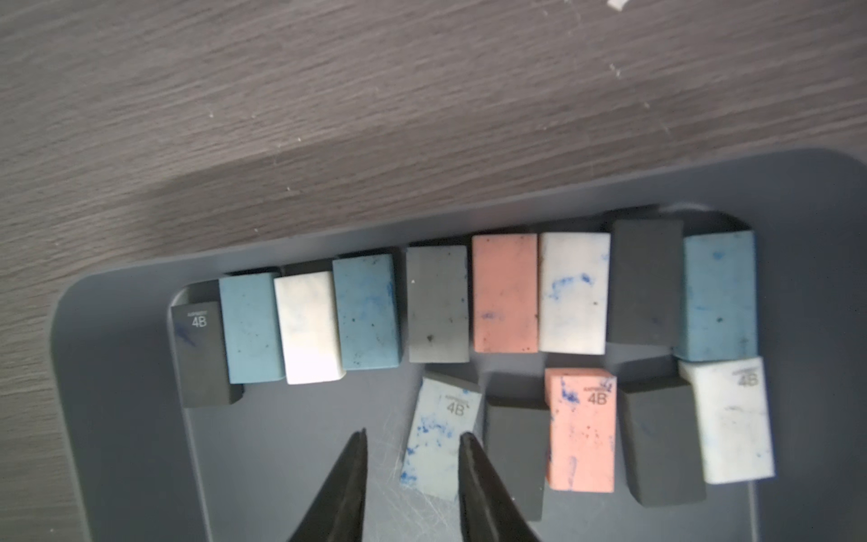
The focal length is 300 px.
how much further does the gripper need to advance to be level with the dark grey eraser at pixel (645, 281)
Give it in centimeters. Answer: 3.9 centimeters.
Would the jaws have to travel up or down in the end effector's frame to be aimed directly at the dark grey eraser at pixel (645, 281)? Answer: Up.
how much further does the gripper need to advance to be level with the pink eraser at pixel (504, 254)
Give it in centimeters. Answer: 4.7 centimeters.
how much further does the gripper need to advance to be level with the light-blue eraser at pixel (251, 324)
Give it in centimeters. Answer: 4.5 centimeters.
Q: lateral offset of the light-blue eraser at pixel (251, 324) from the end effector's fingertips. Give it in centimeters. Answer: Left by 7.4 centimeters.
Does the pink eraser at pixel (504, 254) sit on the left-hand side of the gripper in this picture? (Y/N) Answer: N.
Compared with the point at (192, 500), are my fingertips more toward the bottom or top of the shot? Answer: Top.
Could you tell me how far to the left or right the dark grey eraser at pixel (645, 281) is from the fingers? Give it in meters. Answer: Right by 0.084 meters.
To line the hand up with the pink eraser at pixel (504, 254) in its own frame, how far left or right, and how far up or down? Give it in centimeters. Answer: Right by 3.2 centimeters, up by 4.1 centimeters.
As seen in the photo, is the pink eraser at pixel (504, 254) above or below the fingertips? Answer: Above.
